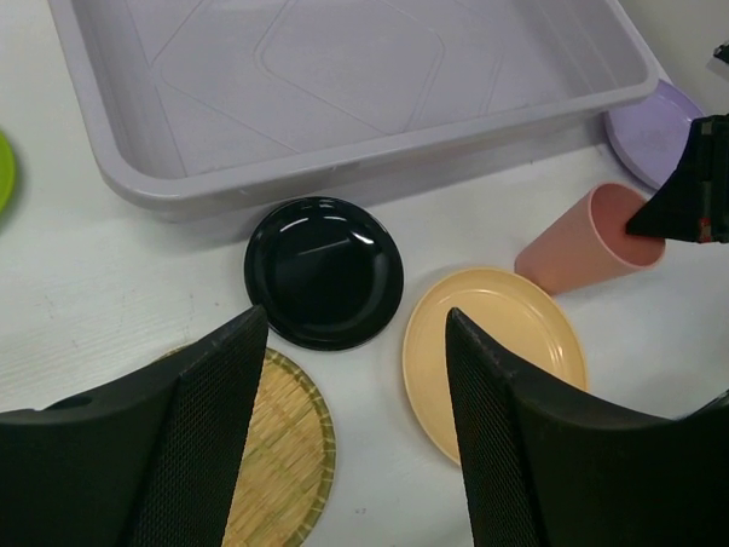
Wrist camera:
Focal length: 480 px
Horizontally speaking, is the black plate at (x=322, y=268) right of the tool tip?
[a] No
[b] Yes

a

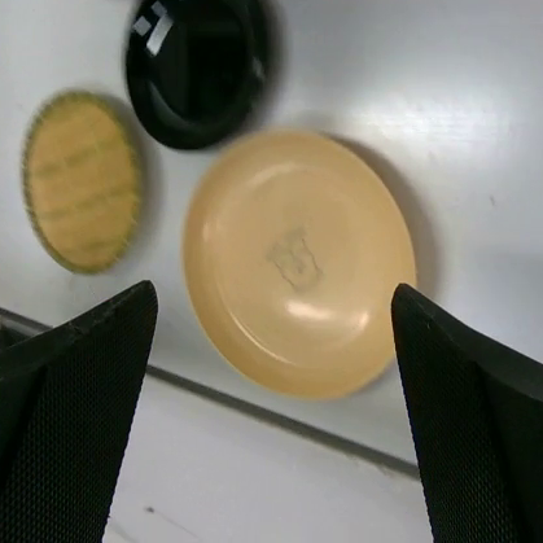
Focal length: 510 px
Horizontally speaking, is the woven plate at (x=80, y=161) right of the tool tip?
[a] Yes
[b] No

b

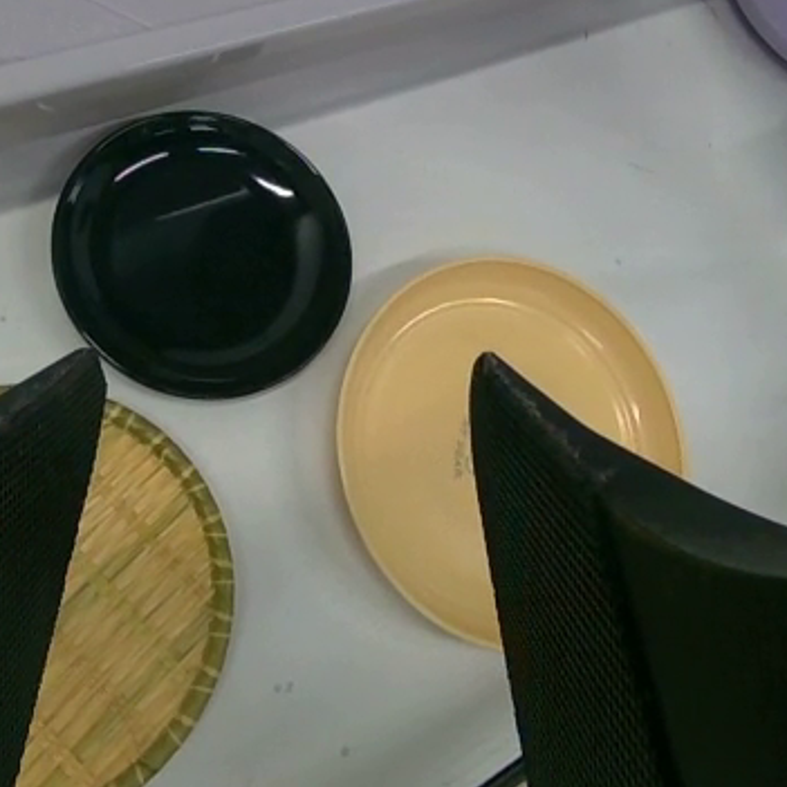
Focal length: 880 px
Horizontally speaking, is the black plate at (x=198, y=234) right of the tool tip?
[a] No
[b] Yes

a

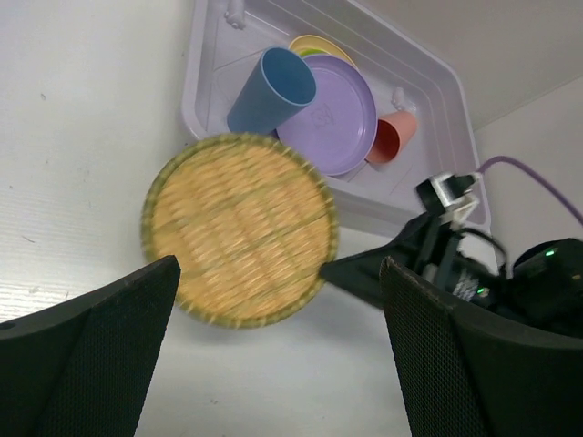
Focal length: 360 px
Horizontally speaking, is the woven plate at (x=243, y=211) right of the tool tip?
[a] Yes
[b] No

b

